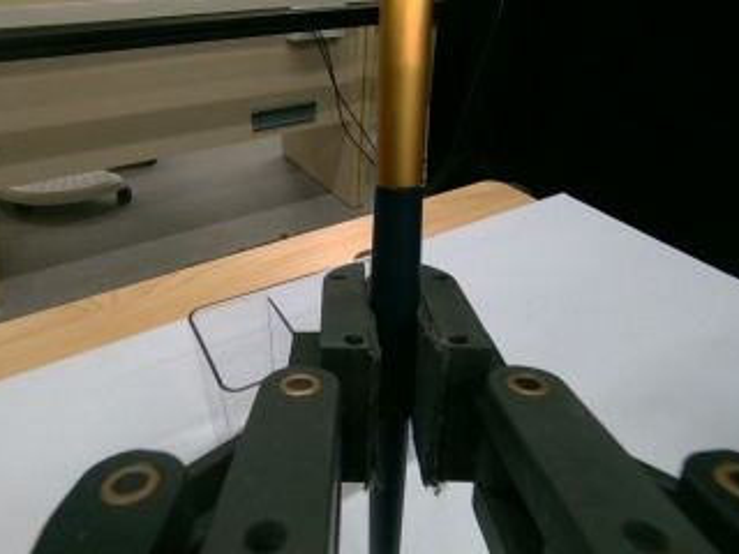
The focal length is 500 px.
* **depth reading for pixel <329, 188> (feet):** 6.2
* **pixel <317, 199> depth (feet):** 6.0
* **pixel <116, 308> z distance from camera (feet):** 1.4
* **Euclidean distance pixel <116, 308> to pixel <329, 72> (feet):** 4.1
* **pixel <151, 28> z-depth (feet):** 2.8
